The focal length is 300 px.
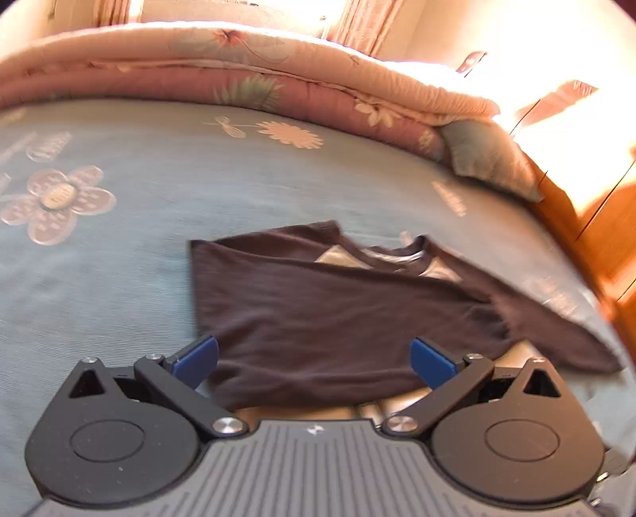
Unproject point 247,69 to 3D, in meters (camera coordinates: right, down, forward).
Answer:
(-0.169, -0.498, 0.606)

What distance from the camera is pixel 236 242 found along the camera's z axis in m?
0.301

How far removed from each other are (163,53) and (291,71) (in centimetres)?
34.1

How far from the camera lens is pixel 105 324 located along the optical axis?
0.656ft

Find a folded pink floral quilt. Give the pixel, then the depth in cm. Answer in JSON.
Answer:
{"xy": [239, 80], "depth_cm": 61.1}

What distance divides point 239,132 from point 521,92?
126.2cm

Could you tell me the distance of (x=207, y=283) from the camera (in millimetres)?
251

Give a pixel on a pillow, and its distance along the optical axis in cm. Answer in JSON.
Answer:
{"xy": [489, 159], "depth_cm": 74.4}

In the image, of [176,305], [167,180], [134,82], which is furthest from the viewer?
[134,82]

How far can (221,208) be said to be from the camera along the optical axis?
0.350 meters

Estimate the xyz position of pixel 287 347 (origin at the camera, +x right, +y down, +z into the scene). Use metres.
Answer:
(-0.023, 0.065, 0.240)

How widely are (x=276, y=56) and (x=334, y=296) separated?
0.636 m

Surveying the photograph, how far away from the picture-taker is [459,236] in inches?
20.31

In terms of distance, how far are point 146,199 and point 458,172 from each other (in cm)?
77.3

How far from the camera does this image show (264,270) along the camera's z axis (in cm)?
29.6

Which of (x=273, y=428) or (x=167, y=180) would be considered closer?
(x=273, y=428)

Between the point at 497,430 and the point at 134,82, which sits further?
the point at 134,82

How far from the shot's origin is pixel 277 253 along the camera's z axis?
1.044ft

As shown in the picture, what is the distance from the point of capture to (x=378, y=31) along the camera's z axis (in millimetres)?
1655
